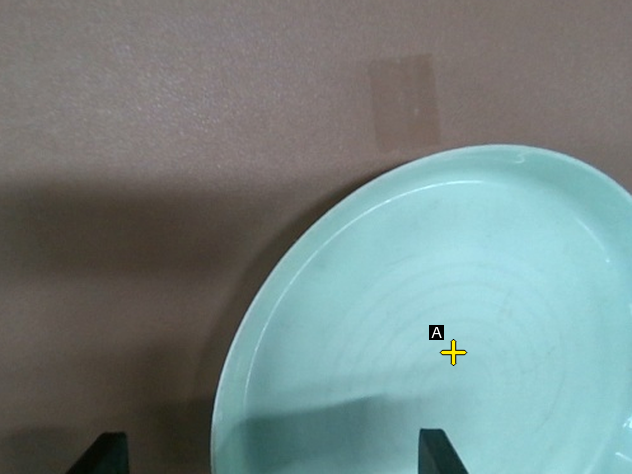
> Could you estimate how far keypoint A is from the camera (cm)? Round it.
18 cm
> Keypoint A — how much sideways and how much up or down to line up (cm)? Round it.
right by 6 cm, then up by 3 cm
